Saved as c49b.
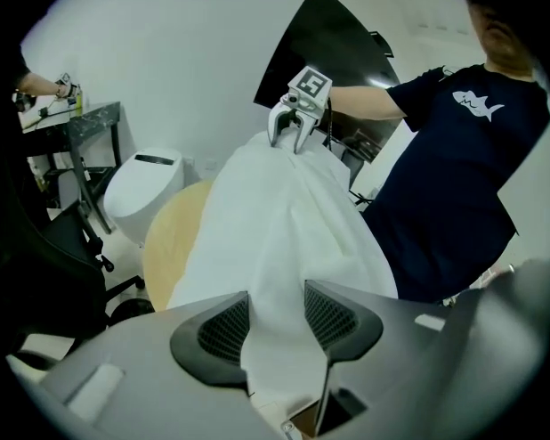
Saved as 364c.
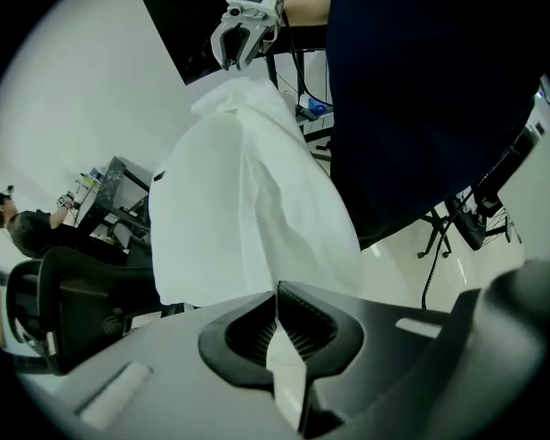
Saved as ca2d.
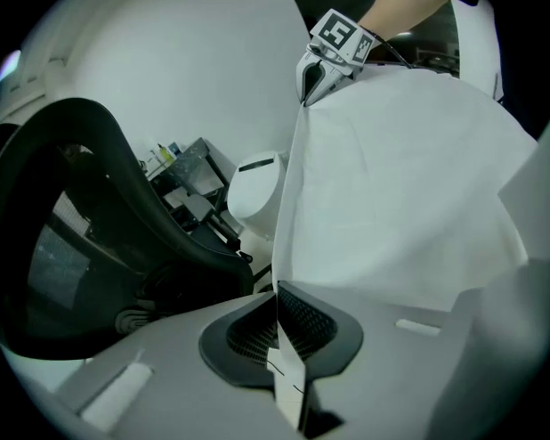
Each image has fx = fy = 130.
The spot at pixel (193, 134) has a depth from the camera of 92 cm.
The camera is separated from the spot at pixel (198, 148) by 89 cm.
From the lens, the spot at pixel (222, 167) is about 120 cm away.
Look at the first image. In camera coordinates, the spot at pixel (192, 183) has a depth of 111 cm.
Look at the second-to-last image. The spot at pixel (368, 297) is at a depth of 83 cm.
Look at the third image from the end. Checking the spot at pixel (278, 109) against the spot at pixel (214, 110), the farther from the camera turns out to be the spot at pixel (214, 110).
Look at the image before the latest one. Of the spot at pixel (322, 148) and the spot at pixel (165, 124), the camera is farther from the spot at pixel (322, 148).
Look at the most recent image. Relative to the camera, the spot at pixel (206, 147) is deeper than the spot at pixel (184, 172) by 27 cm.
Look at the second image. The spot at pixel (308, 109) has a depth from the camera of 75 cm.
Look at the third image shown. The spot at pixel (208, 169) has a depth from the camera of 115 cm.
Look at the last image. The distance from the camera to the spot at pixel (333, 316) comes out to 6 cm.
